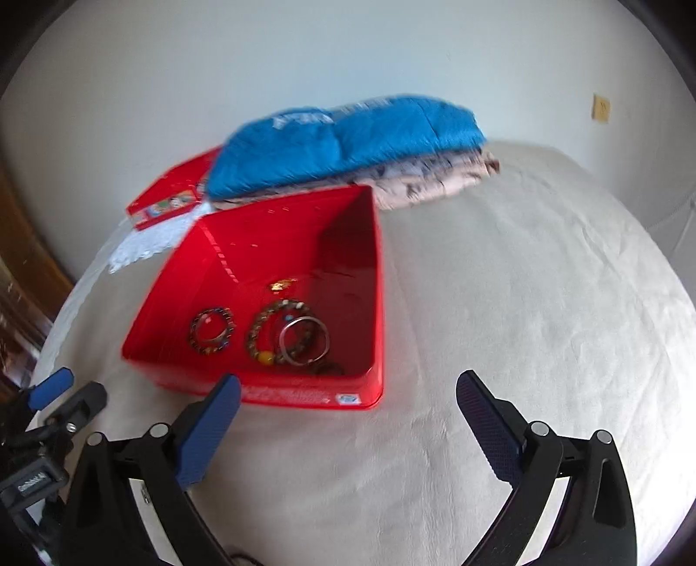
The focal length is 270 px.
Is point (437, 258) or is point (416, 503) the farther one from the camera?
point (437, 258)
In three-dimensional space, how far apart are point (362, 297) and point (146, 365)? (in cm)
22 centimetres
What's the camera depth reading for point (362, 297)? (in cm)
27 centimetres
